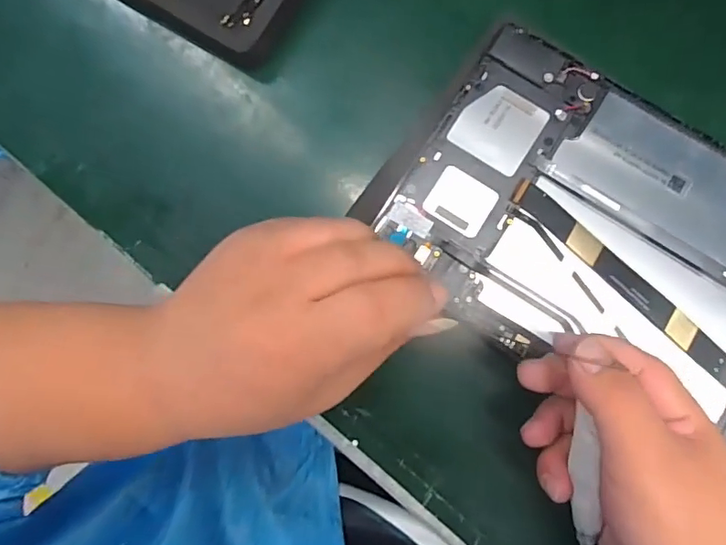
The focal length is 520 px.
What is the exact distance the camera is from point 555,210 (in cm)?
25.7

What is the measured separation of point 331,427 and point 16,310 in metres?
0.155

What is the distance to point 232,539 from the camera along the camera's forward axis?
0.888 ft

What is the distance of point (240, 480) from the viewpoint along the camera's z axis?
311 mm

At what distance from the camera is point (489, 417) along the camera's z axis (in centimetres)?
28.6

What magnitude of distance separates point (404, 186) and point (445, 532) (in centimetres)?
18.8

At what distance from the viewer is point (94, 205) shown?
1.045 ft

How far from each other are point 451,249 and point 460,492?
0.134 metres

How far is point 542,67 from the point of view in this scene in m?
0.261

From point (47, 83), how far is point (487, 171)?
266 mm

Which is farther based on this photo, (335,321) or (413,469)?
(413,469)

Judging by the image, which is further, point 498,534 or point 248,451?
point 248,451

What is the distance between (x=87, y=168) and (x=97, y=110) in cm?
3.9

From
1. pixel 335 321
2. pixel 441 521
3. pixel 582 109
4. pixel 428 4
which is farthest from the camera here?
pixel 428 4

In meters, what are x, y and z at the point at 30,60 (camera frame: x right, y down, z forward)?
(-0.193, -0.126, 0.328)

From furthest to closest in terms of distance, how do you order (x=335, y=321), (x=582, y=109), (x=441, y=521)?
(x=441, y=521) → (x=582, y=109) → (x=335, y=321)

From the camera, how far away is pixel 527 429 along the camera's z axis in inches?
8.95

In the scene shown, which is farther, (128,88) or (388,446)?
(128,88)

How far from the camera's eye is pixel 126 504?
0.926 feet

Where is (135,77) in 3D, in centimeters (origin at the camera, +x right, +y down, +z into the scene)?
(-13.8, -12.2, 33.8)

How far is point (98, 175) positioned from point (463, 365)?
23.8 cm

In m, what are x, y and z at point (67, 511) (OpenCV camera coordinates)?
(-0.133, 0.109, 0.263)

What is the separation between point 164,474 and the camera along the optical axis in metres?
0.312
